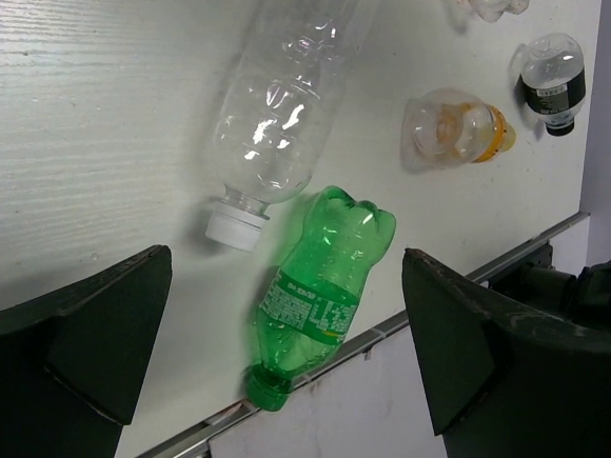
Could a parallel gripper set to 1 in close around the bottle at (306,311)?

No.

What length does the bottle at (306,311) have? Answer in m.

0.158 m.

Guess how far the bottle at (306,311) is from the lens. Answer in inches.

10.3 in.

